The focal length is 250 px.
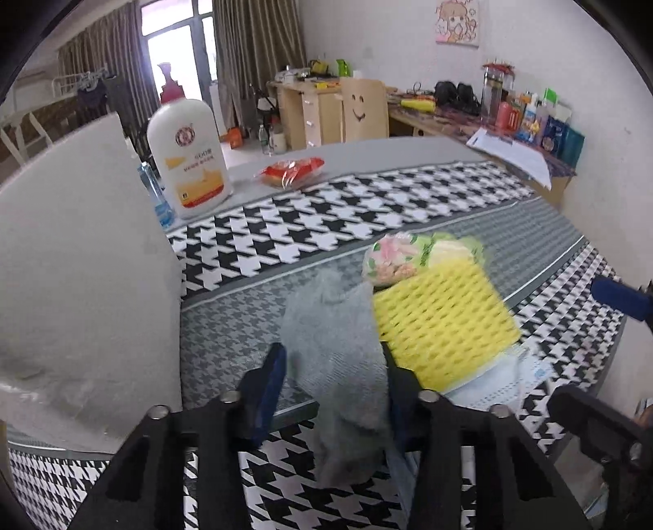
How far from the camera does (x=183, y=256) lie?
0.226 m

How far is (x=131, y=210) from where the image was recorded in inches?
4.72

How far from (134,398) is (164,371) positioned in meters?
0.040

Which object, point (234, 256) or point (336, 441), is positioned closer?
point (336, 441)

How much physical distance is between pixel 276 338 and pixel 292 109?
2378mm

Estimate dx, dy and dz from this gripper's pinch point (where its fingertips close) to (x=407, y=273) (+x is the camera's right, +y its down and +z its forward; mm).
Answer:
(52, -42, 30)

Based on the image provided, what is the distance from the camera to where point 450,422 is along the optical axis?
0.062 metres

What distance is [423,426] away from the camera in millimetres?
67

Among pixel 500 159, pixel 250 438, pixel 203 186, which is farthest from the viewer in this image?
pixel 500 159

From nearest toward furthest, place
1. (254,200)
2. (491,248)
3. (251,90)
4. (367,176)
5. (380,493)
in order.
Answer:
(380,493) < (491,248) < (254,200) < (367,176) < (251,90)

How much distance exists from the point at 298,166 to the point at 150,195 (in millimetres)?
189

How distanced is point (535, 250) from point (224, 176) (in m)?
0.381

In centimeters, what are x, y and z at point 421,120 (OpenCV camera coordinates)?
(26.0, -45.8, 56.1)

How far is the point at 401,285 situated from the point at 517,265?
15.4 centimetres

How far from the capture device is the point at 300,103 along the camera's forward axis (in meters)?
1.851

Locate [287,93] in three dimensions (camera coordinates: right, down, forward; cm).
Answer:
(-36.5, -170.6, 175.3)

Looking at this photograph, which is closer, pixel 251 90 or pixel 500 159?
pixel 500 159

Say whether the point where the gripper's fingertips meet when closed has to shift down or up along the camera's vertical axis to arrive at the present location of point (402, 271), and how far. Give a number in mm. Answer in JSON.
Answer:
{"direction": "up", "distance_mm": 43}

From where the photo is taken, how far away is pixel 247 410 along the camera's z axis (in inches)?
2.89

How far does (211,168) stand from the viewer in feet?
0.808

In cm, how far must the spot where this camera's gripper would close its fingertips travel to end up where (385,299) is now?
4.6

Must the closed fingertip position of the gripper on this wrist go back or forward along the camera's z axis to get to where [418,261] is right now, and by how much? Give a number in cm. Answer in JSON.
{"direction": "forward", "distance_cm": 2.7}

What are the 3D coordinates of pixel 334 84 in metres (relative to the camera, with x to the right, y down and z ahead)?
(0.035, -1.231, 1.186)

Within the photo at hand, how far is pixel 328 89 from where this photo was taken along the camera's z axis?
115.2cm

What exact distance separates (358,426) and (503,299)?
0.536ft

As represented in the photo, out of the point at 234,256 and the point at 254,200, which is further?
the point at 254,200

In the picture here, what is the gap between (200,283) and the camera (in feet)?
0.660
